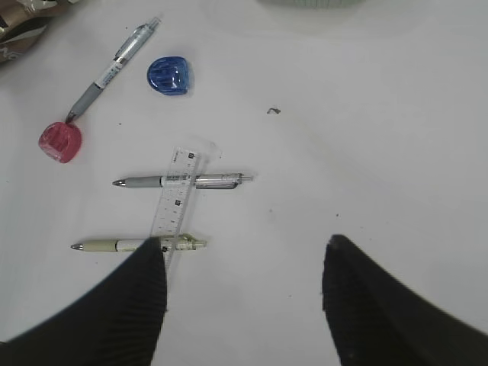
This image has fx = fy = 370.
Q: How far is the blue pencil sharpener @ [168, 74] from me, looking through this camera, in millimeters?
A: Close to 380 millimeters.
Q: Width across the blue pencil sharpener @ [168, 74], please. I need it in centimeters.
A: 4.2 centimeters or so.
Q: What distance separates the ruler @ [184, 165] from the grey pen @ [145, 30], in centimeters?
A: I'd say 14.8 centimeters.
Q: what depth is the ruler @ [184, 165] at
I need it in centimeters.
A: Depth: 38.4 centimeters.
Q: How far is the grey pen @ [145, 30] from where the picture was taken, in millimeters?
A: The depth is 395 millimeters.
